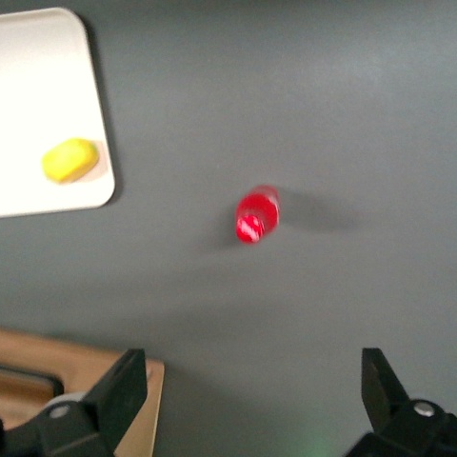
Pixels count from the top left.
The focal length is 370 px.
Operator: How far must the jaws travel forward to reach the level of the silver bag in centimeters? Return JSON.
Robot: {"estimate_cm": null}
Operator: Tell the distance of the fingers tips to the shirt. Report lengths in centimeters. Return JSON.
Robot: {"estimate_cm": null}
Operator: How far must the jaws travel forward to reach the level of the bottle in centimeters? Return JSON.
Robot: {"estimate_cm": 23.3}
